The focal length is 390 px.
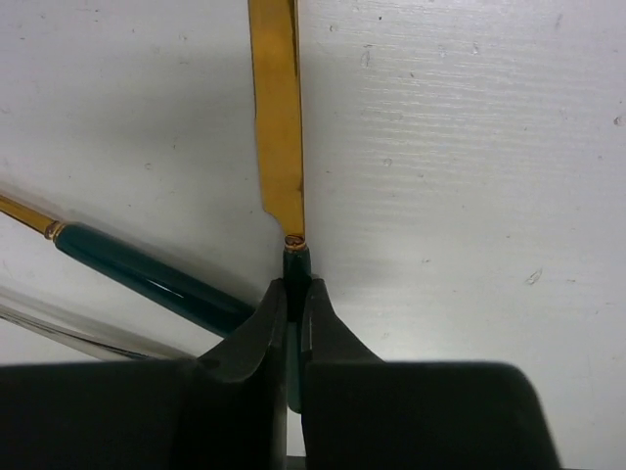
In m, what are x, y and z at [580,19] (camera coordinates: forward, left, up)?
(0.107, -0.075, 0.061)

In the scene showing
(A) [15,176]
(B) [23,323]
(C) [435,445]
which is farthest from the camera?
(B) [23,323]

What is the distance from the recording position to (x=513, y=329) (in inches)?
6.20

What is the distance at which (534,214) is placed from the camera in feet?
0.441

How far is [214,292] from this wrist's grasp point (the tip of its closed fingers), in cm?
3.3

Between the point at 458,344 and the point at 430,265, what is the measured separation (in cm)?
4.2

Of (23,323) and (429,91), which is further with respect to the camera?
(23,323)

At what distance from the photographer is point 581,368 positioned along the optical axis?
0.545ft

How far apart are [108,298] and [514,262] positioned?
16.0 centimetres

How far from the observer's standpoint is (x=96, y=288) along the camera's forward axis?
0.504ft

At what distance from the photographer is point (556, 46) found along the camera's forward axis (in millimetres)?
110

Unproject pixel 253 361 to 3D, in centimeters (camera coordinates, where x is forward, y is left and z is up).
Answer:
(7.3, 1.2, -2.3)

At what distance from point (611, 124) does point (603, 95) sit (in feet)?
0.033

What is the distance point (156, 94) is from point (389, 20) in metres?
0.074

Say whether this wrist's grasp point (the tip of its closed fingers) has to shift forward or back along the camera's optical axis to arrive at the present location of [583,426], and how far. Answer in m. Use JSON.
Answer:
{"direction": "forward", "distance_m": 0.033}

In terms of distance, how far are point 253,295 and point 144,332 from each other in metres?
0.052

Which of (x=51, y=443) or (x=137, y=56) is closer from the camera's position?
(x=51, y=443)

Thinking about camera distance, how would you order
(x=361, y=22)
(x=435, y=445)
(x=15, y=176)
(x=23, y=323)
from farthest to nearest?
(x=23, y=323) > (x=15, y=176) > (x=361, y=22) > (x=435, y=445)

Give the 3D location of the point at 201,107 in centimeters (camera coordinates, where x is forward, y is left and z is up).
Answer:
(12.1, 3.6, 4.1)

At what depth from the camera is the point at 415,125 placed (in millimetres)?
122

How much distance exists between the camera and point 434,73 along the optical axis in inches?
4.52

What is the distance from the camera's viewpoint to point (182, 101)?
0.121m

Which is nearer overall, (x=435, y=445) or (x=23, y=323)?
(x=435, y=445)

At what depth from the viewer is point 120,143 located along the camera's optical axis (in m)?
0.127

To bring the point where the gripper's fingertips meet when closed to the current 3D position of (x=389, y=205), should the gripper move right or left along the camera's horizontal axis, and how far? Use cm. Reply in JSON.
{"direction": "right", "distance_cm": 3.1}

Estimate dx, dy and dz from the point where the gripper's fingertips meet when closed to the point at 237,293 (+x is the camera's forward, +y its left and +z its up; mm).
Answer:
(3, 25, -3)

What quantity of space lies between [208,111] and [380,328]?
105mm
